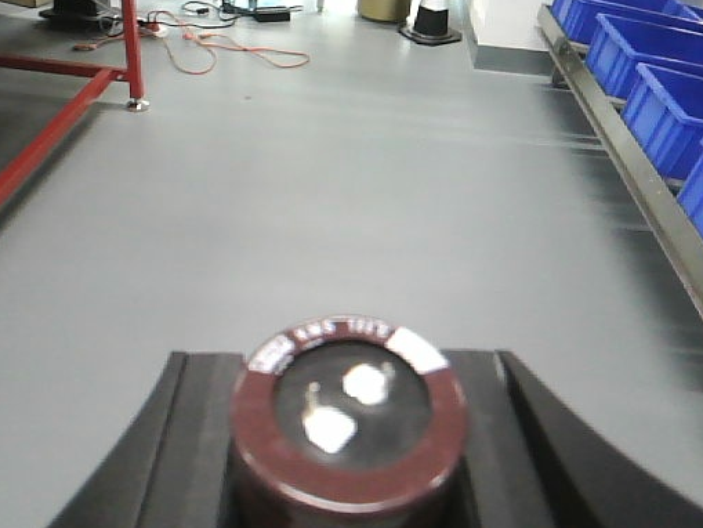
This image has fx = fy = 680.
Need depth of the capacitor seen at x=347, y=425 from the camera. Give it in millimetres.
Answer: Relative to the camera, the capacitor seen at x=347, y=425 sits at a depth of 95 millimetres.
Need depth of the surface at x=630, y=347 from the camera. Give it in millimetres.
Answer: Relative to the camera, the surface at x=630, y=347 sits at a depth of 1698 millimetres.
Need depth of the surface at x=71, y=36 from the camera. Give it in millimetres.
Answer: Relative to the camera, the surface at x=71, y=36 sits at a depth of 2828 millimetres.
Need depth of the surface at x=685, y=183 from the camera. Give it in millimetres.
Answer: Relative to the camera, the surface at x=685, y=183 sits at a depth of 1491 millimetres.
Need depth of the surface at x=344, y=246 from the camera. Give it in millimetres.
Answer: Relative to the camera, the surface at x=344, y=246 sits at a depth of 1901 millimetres.
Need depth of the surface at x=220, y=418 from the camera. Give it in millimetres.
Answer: Relative to the camera, the surface at x=220, y=418 sits at a depth of 103 millimetres.
